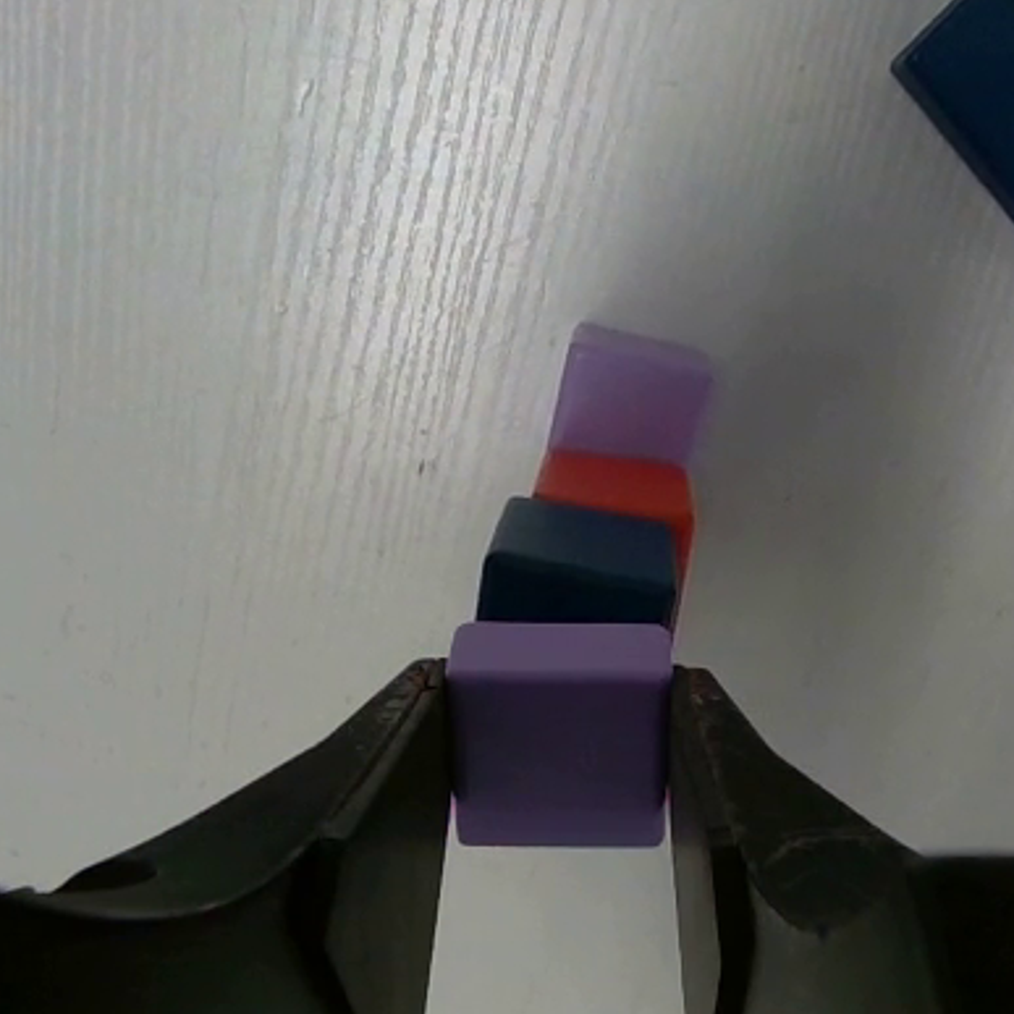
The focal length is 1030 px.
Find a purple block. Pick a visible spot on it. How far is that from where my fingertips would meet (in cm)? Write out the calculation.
Where the fingertips would meet: pixel (561, 689), depth ~ 14.9 cm
Purple block: pixel (632, 391), depth ~ 20.5 cm
Ahead = object depth - fingertip depth = 20.5 - 14.9 = 5.6 cm
Right of the fingertips ~ 1.2 cm
Down from the fingertips ~ -5.3 cm
Straight-line distance = sqrt(ahead**2 + right**2 + down**2) = sqrt(5.6**2 + 1.2**2 + (-5.3)**2) = 7.8 cm
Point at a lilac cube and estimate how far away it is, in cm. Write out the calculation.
Position in the image: (556, 706)
Edges: (558, 624), (558, 845)
Size in pixels = 845 - 624 = 221 px
Actual size ~ 3.1 cm
Distance from the camera = focal length * actual size / size in pixels = 1030 * 3.1 / 221 = 14.4 cm
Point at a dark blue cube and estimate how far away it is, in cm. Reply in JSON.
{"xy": [1012, 72], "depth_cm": 19.7}
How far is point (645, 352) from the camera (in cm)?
21.1
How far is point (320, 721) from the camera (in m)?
0.269
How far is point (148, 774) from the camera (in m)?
0.277
